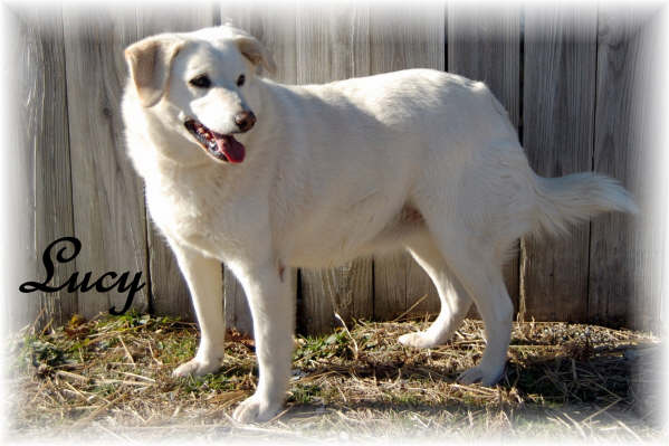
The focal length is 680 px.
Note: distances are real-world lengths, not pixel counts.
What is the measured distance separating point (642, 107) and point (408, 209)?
5.05 feet

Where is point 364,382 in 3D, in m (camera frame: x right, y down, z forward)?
(0.16, 0.83, 3.53)

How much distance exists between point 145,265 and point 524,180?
7.36 feet

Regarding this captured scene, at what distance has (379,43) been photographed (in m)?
3.86

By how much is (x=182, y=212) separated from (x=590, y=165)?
7.76ft

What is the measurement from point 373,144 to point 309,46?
0.88 meters

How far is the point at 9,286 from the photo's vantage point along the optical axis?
410 centimetres

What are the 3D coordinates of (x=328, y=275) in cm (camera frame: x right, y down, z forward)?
(-3, 32, 413)

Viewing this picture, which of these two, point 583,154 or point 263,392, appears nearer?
point 263,392

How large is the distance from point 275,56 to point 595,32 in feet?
5.94

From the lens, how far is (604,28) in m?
3.83

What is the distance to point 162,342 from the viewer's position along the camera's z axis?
3.95 meters

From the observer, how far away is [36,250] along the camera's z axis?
13.3 feet

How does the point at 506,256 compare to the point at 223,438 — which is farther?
the point at 506,256

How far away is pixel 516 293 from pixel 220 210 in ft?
6.70

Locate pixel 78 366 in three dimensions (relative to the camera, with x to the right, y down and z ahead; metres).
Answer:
(-1.39, 0.78, 3.70)

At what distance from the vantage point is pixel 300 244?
10.7 feet

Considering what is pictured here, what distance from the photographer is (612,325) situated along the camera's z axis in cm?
413

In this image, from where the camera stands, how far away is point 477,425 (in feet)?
10.2

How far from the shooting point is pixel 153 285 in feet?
13.5

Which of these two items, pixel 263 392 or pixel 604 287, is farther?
pixel 604 287
